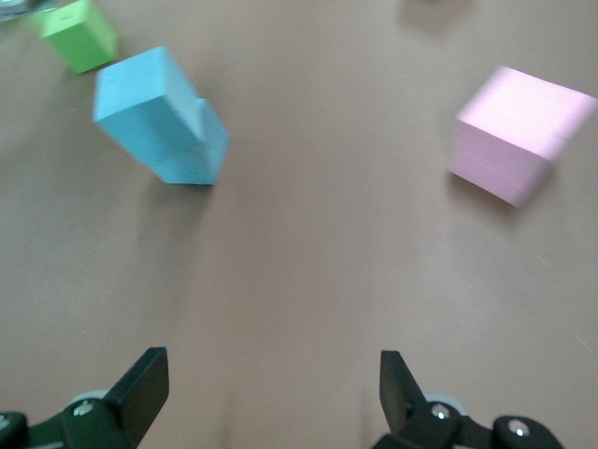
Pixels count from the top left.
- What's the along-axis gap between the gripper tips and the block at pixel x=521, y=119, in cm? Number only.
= 9.9
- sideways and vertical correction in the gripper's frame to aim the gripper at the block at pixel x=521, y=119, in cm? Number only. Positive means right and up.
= (16.5, 12.3)
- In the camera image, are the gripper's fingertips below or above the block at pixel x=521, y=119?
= below
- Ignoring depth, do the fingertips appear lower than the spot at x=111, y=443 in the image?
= no
